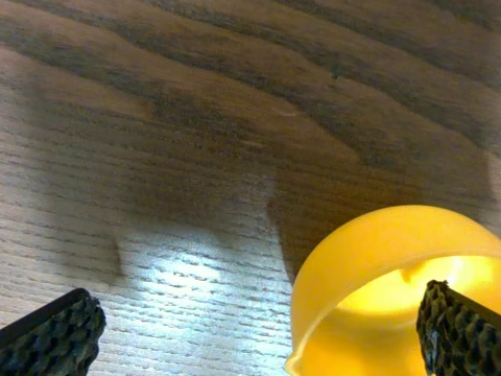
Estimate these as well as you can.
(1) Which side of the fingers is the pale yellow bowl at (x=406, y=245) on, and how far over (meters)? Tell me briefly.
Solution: From here, 0.031 m right.
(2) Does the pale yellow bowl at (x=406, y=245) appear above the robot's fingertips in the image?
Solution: Yes.
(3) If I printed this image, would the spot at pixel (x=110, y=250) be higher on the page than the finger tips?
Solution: Yes.
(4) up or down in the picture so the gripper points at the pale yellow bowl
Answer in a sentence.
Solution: Move the hand up.
